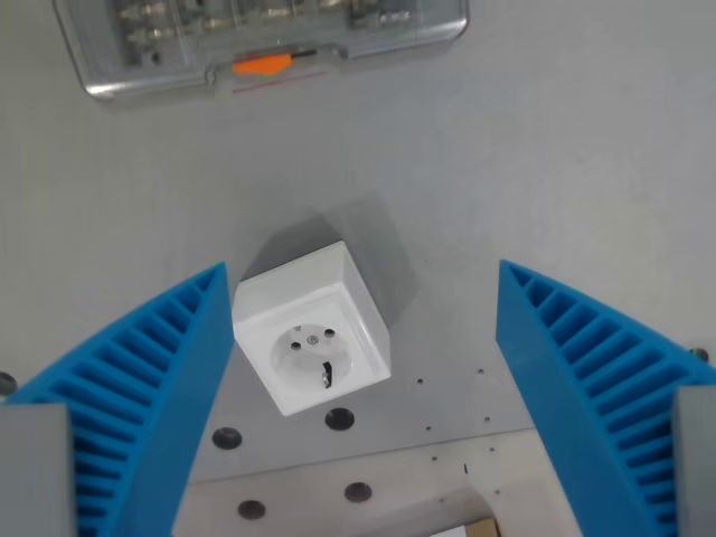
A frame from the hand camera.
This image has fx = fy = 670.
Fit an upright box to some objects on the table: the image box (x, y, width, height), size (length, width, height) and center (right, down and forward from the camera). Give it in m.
- white power socket: [233, 242, 157, 173]; [0.062, 0.061, 0.050]; [-0.022, 0.028, 0.347] m

